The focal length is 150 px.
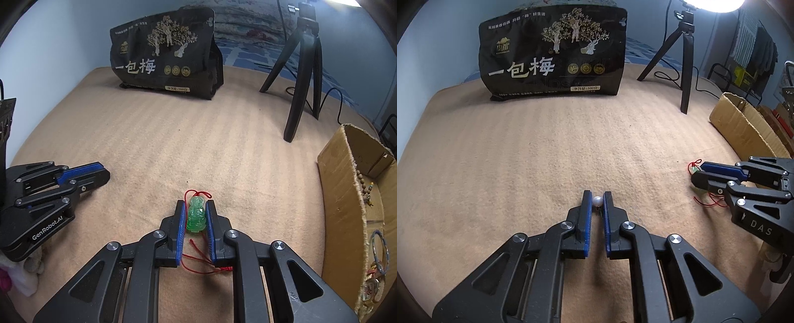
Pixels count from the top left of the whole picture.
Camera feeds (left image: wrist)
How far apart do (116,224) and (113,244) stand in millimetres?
67

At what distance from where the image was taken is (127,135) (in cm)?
18.8

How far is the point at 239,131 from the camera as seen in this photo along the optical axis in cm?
18.2

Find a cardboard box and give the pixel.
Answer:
(347, 199)

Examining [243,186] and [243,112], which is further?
[243,112]

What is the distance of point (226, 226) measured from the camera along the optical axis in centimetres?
8.6

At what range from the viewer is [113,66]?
0.249 metres

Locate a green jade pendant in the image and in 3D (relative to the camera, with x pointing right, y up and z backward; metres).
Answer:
(196, 215), at (0.001, -0.039, -0.114)

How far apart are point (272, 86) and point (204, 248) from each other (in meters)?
0.324

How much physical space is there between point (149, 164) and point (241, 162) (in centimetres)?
9.7

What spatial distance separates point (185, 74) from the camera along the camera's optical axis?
207 millimetres

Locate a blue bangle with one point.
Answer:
(381,251)

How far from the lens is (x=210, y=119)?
0.648 ft

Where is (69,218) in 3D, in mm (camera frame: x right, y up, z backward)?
(-103, -43, -87)

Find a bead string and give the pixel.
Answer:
(365,186)

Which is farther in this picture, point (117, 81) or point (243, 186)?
point (117, 81)

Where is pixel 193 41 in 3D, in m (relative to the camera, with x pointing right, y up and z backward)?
(-0.003, 0.177, -0.167)

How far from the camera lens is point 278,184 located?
137 millimetres

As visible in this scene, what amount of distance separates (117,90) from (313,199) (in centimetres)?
39.6

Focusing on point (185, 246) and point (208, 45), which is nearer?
point (185, 246)

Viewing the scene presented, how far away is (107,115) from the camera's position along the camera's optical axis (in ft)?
0.736
